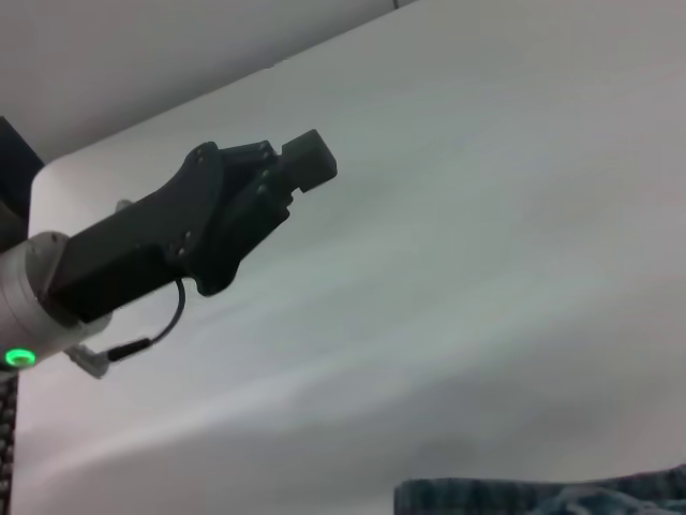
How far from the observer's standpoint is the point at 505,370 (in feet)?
1.18

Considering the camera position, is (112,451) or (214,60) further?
(214,60)

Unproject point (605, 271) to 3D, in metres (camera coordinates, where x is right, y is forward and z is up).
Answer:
(0.148, 0.381, -0.008)

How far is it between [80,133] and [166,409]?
0.37m

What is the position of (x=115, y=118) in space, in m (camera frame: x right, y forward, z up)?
(-0.238, 0.663, 0.142)

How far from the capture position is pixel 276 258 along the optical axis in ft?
1.54

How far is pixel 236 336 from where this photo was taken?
434 millimetres

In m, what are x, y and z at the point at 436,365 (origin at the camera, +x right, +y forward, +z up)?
(0.050, 0.375, -0.061)

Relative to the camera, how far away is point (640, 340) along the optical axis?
349mm

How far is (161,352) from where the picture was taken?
444mm

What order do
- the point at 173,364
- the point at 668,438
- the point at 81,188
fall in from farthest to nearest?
the point at 81,188 > the point at 173,364 > the point at 668,438

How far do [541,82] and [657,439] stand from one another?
29.2cm

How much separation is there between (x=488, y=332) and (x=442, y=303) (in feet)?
0.12

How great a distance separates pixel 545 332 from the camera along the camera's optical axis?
368 mm

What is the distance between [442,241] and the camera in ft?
1.42

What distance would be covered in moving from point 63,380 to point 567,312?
337 millimetres

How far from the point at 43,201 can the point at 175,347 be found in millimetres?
254

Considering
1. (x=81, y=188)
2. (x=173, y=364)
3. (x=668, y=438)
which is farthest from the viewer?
(x=81, y=188)

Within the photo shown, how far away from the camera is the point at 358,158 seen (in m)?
0.51

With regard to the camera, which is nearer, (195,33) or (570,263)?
(570,263)

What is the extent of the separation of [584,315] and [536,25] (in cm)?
29.4

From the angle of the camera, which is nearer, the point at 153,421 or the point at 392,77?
the point at 153,421

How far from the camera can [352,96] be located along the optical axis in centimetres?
56.6
